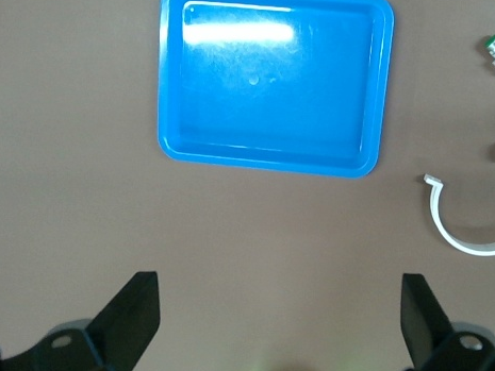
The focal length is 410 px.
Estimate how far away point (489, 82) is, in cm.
60.6
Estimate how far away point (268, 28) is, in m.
0.611
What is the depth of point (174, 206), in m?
0.674
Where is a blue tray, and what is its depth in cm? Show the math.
Position in the image: (273, 73)
Edges: (159, 68), (385, 87)
Size in the image = sqrt((385 - 159)^2 + (87 - 68)^2) = 227 px
True size ≈ 33.1 cm
Distance from the camera = focal length * true size / size in the image = 410 * 33.1 / 227 = 59.8 cm
